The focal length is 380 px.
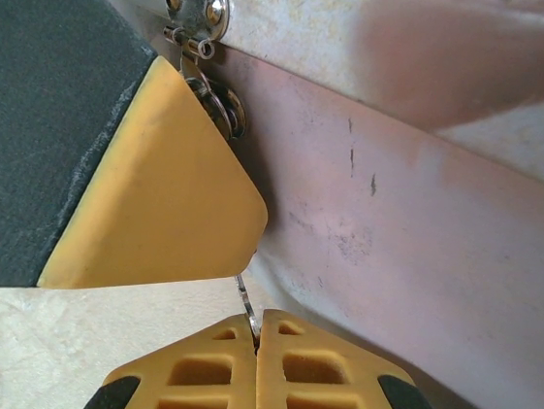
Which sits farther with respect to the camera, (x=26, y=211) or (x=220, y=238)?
(x=220, y=238)

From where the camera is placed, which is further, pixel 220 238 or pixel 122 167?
pixel 220 238

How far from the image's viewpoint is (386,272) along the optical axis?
0.234 feet

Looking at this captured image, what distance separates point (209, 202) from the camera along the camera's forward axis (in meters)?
0.069

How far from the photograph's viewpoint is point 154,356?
0.071 metres

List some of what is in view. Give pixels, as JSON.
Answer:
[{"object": "thin shackle", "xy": [202, 75]}, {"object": "key", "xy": [246, 298]}]

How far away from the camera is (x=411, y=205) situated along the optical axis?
2.41 inches

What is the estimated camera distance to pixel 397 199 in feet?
0.206

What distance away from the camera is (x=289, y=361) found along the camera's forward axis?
0.240 feet

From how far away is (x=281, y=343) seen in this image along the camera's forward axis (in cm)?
7.6

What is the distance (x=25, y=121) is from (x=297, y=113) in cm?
4.4

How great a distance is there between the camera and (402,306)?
7.1cm

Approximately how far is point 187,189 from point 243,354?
0.033 metres

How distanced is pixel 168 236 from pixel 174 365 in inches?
0.95

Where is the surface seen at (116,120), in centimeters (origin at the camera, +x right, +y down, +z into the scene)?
(-2.2, -1.2, 5.4)

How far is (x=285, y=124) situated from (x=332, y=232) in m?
0.024

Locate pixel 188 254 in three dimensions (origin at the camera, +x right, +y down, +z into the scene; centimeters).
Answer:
(-1.6, 0.9, 7.2)
